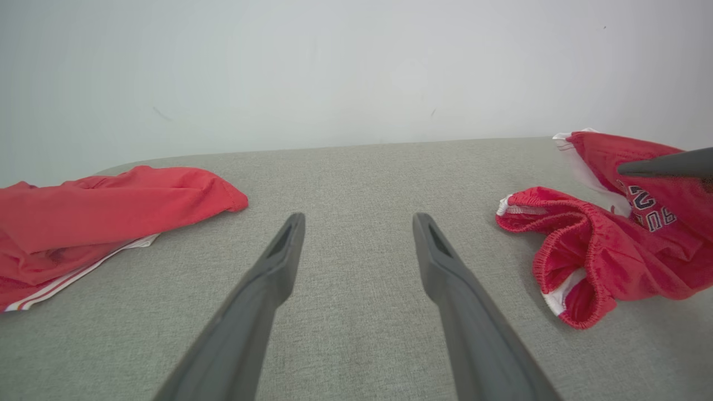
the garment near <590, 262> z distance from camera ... 20.7 cm.
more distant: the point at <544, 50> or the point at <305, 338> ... The point at <544, 50>.
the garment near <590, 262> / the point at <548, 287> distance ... 3.7 cm.
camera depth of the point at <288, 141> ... 60.2 cm.
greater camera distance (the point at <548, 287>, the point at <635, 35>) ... The point at <635, 35>.
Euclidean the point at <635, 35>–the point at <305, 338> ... 92.4 cm.
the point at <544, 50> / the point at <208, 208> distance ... 72.1 cm.
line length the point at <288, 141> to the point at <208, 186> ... 33.8 cm.
